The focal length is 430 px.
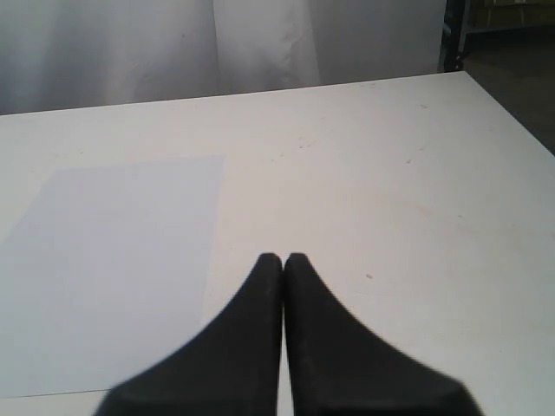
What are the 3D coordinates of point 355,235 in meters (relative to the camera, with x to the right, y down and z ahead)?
(0.071, 0.040, 0.386)

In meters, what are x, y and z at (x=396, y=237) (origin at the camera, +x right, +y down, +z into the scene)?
(0.107, 0.042, 0.380)

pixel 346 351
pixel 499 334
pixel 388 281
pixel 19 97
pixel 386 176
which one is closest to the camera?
pixel 346 351

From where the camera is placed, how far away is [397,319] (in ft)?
1.025

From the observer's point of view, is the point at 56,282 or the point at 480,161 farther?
the point at 480,161

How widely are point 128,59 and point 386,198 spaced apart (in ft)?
1.657

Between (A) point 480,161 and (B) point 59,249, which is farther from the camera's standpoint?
(A) point 480,161

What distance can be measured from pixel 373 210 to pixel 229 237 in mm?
140

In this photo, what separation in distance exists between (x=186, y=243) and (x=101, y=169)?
0.612 ft

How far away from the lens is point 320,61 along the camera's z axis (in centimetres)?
75.6

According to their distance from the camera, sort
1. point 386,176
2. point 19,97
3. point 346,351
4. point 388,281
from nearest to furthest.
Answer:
point 346,351 < point 388,281 < point 386,176 < point 19,97

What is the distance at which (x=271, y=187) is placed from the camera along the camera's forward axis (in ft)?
1.496

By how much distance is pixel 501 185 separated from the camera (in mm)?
430

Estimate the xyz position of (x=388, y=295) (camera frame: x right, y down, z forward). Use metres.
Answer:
(0.086, 0.080, 0.330)

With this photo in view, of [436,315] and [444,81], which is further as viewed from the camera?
[444,81]

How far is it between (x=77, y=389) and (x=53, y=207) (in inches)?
9.05

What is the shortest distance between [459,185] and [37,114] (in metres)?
0.598

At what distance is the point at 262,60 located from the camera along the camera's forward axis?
0.704 metres

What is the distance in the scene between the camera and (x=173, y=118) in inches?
24.02

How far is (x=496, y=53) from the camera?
2.517 meters

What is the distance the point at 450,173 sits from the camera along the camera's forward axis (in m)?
0.451

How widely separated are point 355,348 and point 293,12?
688mm

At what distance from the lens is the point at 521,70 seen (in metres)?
2.299
